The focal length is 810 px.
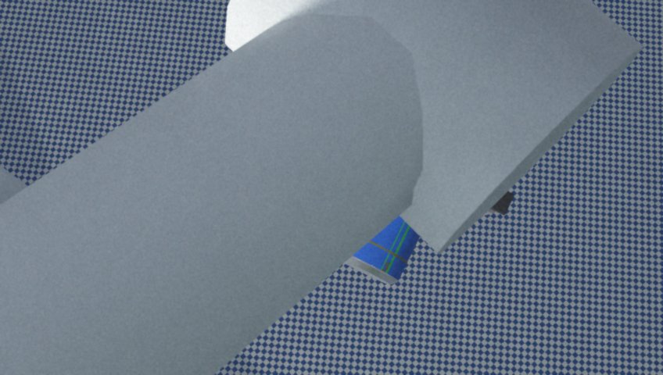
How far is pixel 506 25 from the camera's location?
243 millimetres

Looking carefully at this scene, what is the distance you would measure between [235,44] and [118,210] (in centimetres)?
10.0

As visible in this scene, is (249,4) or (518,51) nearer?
(518,51)

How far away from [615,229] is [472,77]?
153.6cm

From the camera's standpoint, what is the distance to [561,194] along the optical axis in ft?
5.549

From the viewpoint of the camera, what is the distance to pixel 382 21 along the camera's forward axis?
249mm

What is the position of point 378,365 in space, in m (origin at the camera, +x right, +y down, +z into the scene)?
(0.093, 0.350, 1.598)

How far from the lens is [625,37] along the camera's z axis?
261 millimetres

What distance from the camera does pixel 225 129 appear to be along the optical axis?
0.225 metres

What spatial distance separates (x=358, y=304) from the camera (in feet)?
5.346

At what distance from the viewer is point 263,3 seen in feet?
0.871

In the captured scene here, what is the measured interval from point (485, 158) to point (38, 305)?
13.0cm

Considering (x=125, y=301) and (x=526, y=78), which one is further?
(x=526, y=78)

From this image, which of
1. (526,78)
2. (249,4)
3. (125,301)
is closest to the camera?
(125,301)

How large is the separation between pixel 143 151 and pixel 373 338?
1.430m

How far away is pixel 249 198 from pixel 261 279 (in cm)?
2.3

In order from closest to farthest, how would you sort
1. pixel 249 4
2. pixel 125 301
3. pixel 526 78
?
pixel 125 301 → pixel 526 78 → pixel 249 4

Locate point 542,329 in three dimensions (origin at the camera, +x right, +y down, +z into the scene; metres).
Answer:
(0.419, 0.282, 1.618)

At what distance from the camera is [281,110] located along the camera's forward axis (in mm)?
230

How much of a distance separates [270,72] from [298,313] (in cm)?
141.6

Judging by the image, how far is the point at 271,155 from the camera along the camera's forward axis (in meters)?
0.223

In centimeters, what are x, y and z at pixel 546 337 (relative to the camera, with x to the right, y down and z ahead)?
(42.8, 29.7, 161.3)
